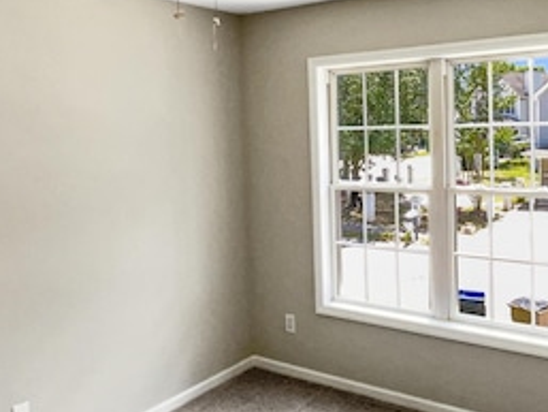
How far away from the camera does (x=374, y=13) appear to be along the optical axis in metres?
3.24

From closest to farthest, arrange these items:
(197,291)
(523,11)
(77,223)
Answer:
(523,11) → (77,223) → (197,291)

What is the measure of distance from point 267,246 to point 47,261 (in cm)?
141

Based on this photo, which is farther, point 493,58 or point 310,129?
point 310,129

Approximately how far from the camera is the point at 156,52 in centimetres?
344

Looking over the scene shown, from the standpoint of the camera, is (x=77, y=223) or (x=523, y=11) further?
(x=77, y=223)

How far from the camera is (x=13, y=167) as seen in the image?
293cm

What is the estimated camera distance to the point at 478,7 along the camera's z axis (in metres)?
2.83

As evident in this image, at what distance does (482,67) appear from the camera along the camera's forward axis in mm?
2975

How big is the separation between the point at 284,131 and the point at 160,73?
84cm

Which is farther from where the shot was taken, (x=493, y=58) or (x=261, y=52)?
(x=261, y=52)

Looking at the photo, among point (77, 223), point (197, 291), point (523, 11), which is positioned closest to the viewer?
point (523, 11)

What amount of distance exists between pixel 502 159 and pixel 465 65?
21.9 inches

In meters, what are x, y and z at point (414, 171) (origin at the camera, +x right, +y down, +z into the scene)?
(0.86, -0.21, 3.39)

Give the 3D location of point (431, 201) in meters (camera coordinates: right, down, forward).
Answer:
(0.93, -0.03, 3.28)

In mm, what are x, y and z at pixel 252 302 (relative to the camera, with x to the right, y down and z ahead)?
(-107, 638, 4163)

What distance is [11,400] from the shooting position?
9.88 feet

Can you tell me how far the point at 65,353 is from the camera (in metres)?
3.19

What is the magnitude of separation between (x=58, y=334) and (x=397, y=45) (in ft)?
7.57

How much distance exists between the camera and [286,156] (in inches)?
150

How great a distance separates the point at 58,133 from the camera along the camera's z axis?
3076mm

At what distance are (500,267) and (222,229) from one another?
178cm

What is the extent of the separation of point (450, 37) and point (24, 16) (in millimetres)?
2099
